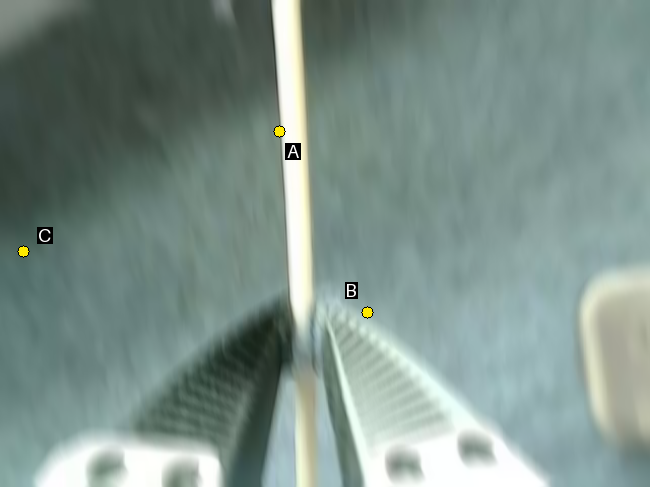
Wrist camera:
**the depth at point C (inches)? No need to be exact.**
11 inches.

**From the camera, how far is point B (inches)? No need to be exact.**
10 inches.

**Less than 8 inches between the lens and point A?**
No.

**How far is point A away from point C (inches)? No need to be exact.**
7 inches.

